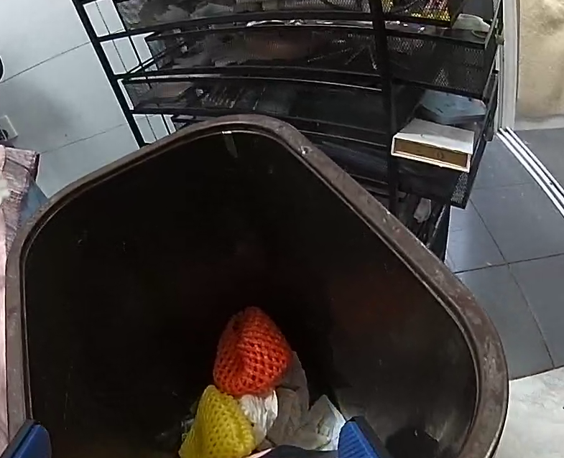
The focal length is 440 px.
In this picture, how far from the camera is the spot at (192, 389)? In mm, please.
458 millimeters
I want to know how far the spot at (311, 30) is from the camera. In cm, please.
47.5 centimeters
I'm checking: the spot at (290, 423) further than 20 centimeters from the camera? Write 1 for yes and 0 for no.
1
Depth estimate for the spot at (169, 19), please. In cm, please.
56.3 centimeters
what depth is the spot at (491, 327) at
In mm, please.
160 millimeters
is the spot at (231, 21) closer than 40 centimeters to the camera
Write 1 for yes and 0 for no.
0
